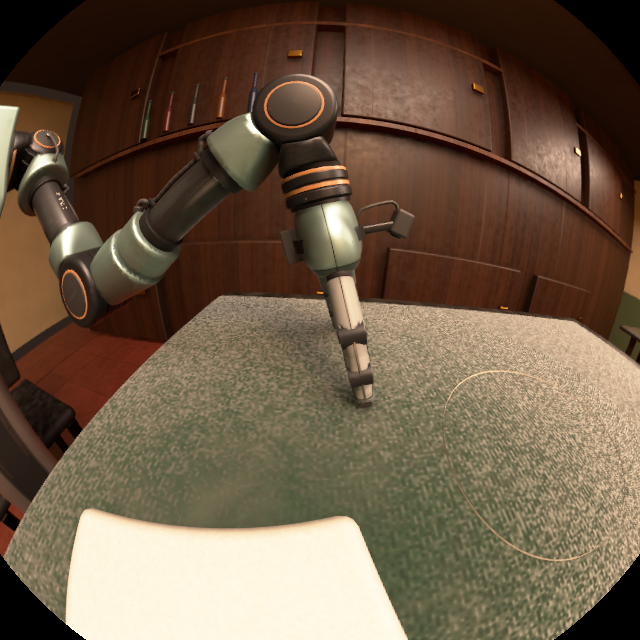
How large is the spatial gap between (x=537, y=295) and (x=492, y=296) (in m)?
0.590

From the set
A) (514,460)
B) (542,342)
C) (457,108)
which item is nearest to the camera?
(514,460)

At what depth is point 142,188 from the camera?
4.320ft

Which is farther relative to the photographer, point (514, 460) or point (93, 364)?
point (93, 364)

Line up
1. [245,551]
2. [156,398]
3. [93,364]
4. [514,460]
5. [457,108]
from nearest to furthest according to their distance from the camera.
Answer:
[245,551] < [514,460] < [156,398] < [457,108] < [93,364]

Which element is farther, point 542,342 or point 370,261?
point 370,261

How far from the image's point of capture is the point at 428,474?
0.414ft

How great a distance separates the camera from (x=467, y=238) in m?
1.457

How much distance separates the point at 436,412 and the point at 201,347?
262 millimetres

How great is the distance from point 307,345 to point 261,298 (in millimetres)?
189

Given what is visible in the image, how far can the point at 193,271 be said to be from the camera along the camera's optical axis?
1.501 m

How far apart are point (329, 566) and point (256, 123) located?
283 mm

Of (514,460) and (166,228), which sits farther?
(166,228)

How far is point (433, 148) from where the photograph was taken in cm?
121.1

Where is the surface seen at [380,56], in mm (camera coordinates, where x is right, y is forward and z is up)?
(405, 852, 1765)

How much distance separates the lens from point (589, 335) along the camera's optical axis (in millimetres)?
349

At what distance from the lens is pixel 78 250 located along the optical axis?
7.35 inches

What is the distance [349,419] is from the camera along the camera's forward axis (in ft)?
0.583

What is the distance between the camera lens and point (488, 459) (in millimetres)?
128

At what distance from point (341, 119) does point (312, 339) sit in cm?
148.7

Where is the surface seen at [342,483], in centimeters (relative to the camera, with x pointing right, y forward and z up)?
(1.4, 12.4, -10.2)

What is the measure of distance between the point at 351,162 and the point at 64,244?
1.546m

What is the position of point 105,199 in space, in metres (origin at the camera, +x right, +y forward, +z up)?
(-1.904, 1.314, 1.070)
